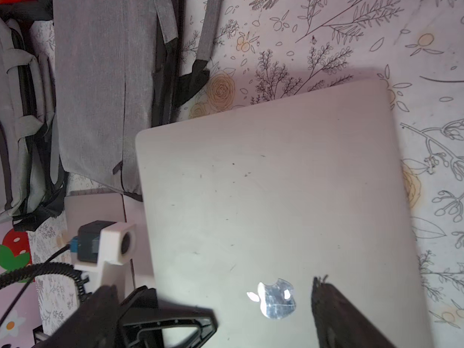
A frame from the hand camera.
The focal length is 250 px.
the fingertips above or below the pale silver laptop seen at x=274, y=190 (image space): below
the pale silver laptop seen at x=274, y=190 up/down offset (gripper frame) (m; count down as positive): 0.023
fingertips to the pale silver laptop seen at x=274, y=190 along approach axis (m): 0.107
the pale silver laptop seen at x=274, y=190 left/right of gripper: right
